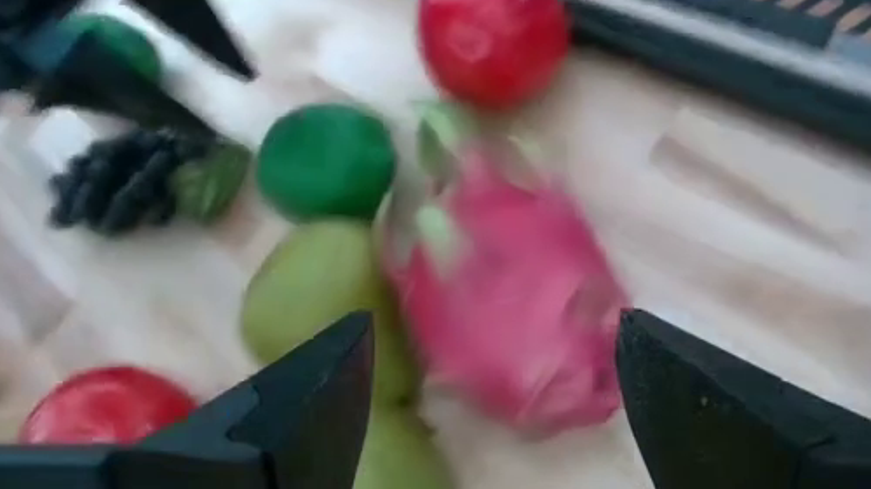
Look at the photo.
1. L/R offset to the pink dragon fruit at (518, 305) from the tips? Reply in plain English.
Roughly 1.4 cm right for the pink dragon fruit at (518, 305).
2. What forward advance puts the fingertips level with the pink dragon fruit at (518, 305)? Reply in plain English.
The pink dragon fruit at (518, 305): 8.2 cm.
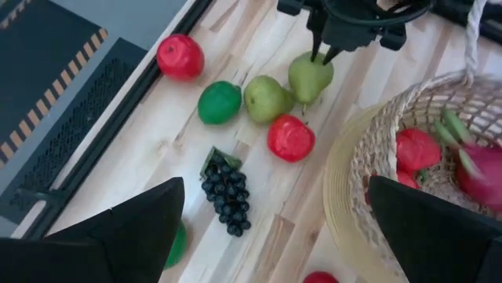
3. L/R offset to the red apple from the tips? Reply in plain English.
Roughly 4.8 cm right for the red apple.
4. What forward advance puts the fingertips level with the red apple? Reply in plain English.
The red apple: 29.0 cm.
